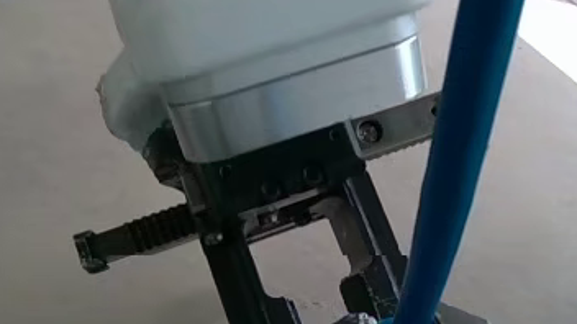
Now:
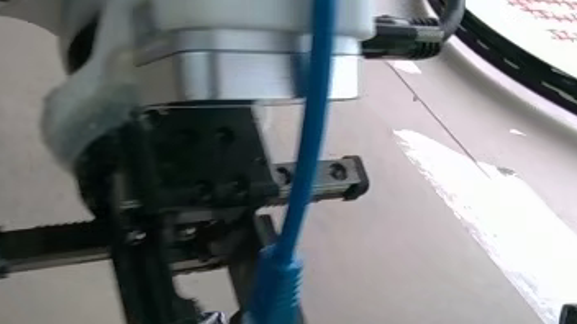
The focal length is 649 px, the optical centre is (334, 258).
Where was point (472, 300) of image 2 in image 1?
out of view
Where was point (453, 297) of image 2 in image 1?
out of view
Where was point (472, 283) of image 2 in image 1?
out of view
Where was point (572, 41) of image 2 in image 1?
out of view
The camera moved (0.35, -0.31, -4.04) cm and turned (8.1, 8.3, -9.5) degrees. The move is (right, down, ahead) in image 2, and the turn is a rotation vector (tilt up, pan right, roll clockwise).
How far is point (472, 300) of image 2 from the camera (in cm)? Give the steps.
Match in image 1: out of view, so can't triangulate
Estimated depth ≈ 30.5 cm
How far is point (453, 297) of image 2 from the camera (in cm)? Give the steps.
Match in image 1: out of view, so can't triangulate
Estimated depth ≈ 30.4 cm
